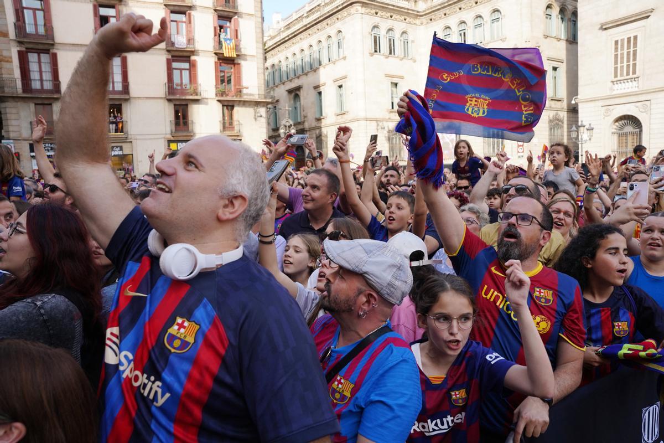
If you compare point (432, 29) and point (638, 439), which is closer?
point (638, 439)

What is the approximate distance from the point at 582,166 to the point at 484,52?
1309 centimetres

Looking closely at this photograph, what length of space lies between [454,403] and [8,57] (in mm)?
30218

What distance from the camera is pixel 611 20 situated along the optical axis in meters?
23.6

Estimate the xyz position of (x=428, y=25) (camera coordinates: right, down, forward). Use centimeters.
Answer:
(701, -1432, 3456)

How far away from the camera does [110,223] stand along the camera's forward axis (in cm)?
181

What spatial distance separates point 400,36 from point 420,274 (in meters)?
34.2

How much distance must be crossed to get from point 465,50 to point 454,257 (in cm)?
264

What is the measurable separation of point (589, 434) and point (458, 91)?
3.19 meters

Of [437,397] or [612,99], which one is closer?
[437,397]

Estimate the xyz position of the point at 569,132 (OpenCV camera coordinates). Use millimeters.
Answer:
(15712, -5922, 31375)

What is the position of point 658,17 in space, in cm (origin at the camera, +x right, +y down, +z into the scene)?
(1524, -950, 2212)

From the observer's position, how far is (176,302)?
1.44 meters

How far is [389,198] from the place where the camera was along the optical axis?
186 inches

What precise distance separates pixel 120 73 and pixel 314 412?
3031 cm

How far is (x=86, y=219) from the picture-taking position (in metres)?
1.85

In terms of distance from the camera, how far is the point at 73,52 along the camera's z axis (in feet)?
88.1

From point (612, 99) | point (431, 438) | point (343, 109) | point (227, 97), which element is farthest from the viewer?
point (343, 109)

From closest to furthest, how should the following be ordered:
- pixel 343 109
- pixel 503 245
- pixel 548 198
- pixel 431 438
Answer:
pixel 431 438, pixel 503 245, pixel 548 198, pixel 343 109

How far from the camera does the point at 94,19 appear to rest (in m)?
27.1

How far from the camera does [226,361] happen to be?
136 cm

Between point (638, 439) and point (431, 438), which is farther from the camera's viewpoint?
point (638, 439)

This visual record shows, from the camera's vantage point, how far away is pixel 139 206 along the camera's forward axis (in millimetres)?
1771
